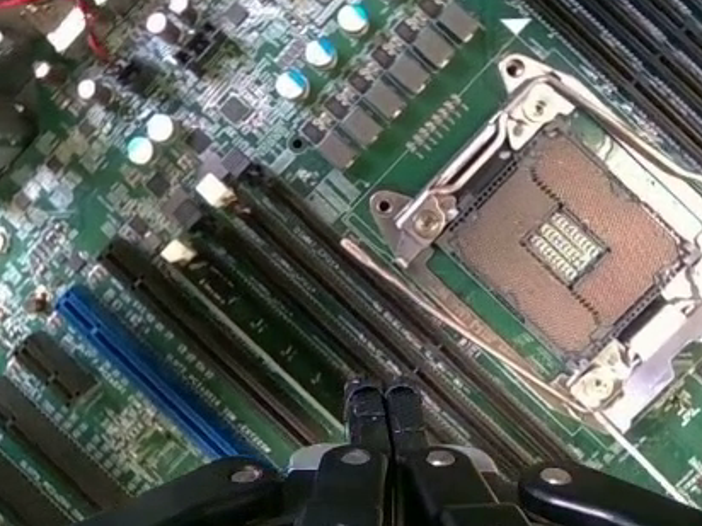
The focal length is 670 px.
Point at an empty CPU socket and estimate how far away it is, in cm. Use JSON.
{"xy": [573, 235], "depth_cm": 19.9}
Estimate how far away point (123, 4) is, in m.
0.20
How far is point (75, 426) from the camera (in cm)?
21.6
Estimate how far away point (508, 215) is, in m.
0.20
